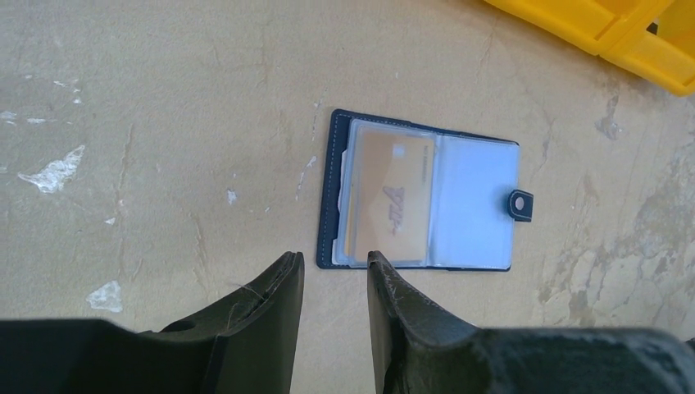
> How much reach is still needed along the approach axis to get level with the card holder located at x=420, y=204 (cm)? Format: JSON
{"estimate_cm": 8.4}
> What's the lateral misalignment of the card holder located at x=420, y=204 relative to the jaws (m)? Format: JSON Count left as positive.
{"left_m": -0.056}
